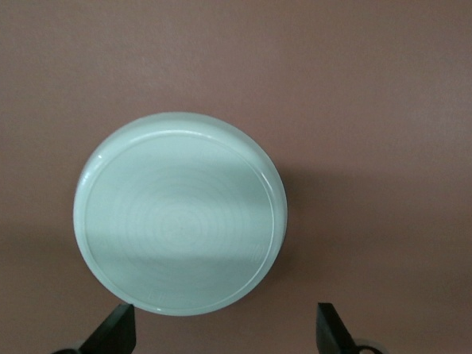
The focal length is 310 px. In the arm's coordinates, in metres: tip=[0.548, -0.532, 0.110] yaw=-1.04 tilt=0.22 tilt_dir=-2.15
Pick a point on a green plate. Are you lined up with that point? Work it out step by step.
Green plate: pixel (180, 234)
Spot straight below the gripper: (220, 234)
Error right in the picture ≈ -0.032 m
Error up in the picture ≈ 0.003 m
Picture right, in the arm's axes = (cos(yaw), sin(yaw)) = (cos(-1.04), sin(-1.04)) = (0.506, -0.862)
Picture up, in the arm's axes = (-sin(yaw), cos(yaw)) = (0.862, 0.506)
Move = error right × picture right + error up × picture up = -0.032 × (0.506, -0.862) + 0.003 × (0.862, 0.506) = (-0.014, 0.029) m
Target = tip + move = (0.548, -0.532) + (-0.014, 0.029) = (0.534, -0.503) m
Distance to move = √((-0.014)² + 0.029²) = 0.032 m
Lined up (within 0.02 m)? 0.032 ≥ 0.02, so no
